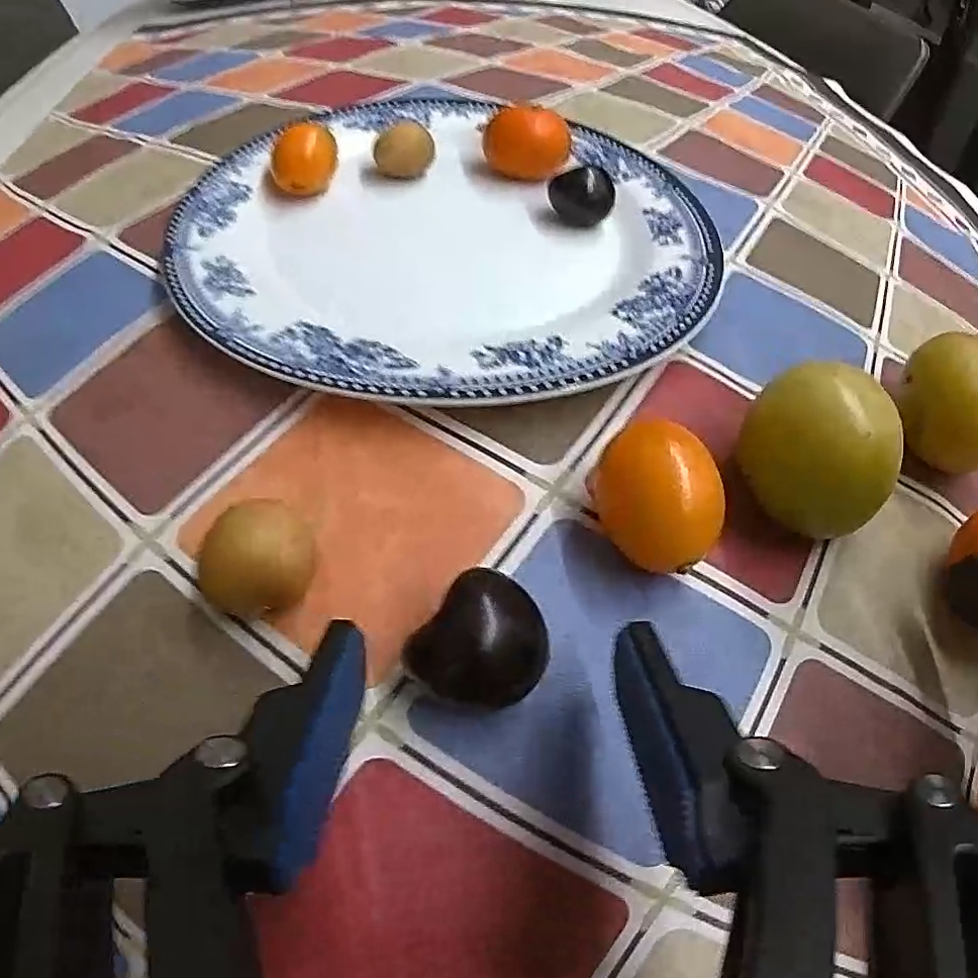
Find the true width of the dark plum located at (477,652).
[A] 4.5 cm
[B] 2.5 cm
[B] 2.5 cm
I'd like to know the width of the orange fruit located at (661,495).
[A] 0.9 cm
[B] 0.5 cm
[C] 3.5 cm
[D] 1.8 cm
[C] 3.5 cm
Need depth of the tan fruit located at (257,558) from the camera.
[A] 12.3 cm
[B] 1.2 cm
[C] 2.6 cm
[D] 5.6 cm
[A] 12.3 cm
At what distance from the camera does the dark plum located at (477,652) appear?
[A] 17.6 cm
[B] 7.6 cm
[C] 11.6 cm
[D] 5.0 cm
[C] 11.6 cm
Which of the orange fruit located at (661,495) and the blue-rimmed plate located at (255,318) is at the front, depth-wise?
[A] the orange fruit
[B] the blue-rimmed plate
[A] the orange fruit
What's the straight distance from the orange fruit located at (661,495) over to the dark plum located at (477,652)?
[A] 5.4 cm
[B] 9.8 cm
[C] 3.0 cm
[A] 5.4 cm
